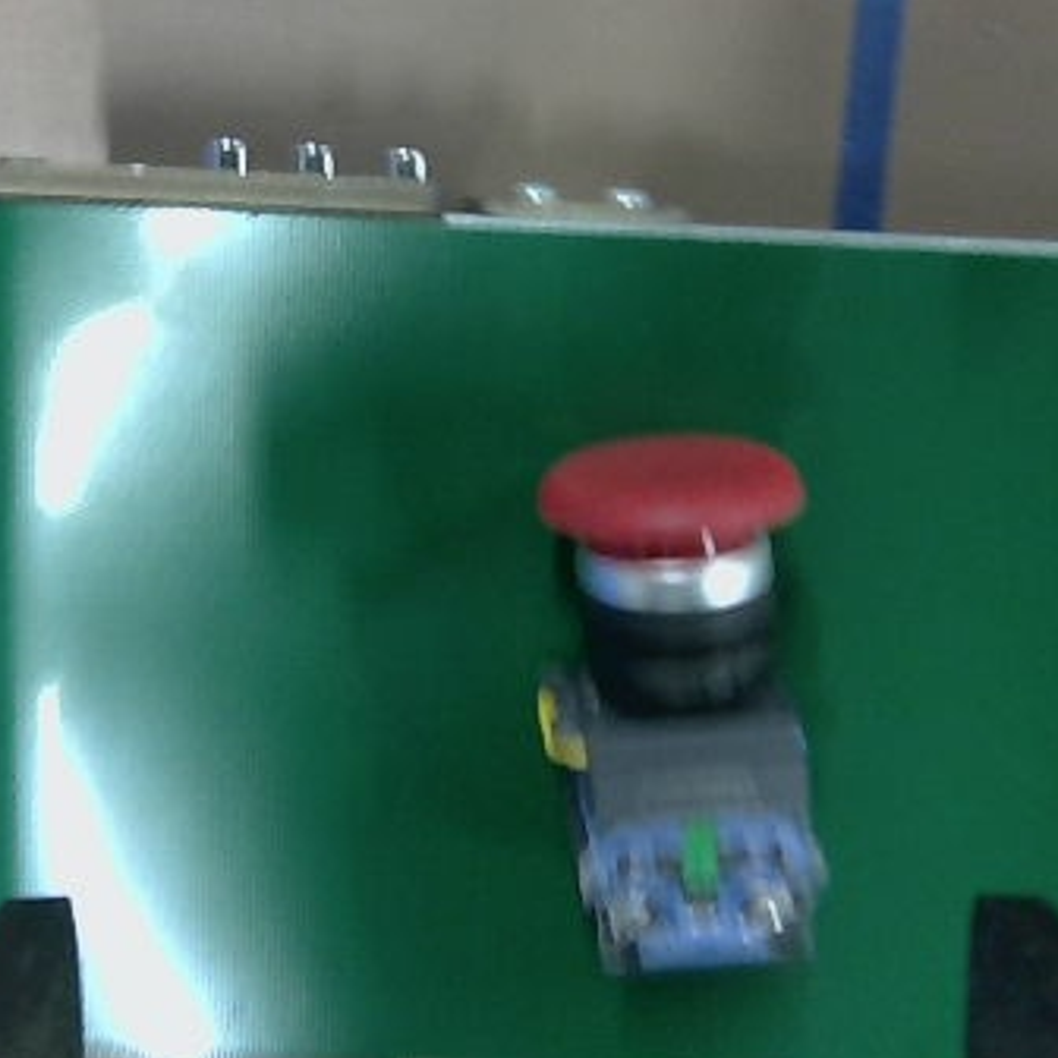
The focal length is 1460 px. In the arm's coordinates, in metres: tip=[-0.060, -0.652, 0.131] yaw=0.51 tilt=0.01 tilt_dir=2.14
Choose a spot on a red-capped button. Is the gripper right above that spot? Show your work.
Red-capped button: pixel (662, 492)
Spot straight below the gripper: (501, 690)
Offset right in the image ≈ 0.026 m
Offset up in the image ≈ 0.035 m
Image right, in the arm's axes = (cos(yaw), sin(yaw)) = (cos(0.51), sin(0.51)) = (0.873, 0.488)
Image up, in the arm's axes = (-sin(yaw), cos(yaw)) = (-0.488, 0.873)
Move = offset right * image right + offset up * image up = 0.026 * (0.873, 0.488) + 0.035 * (-0.488, 0.873) = (0.006, 0.043) m
Goal = tip + move = (-0.060, -0.652) + (0.006, 0.043) = (-0.054, -0.609) m
Length of the move = sqrt(0.006^2 + 0.043^2) = 0.043 m
Lined up (within 0.02 m)? 0.043 >= 0.02, so no
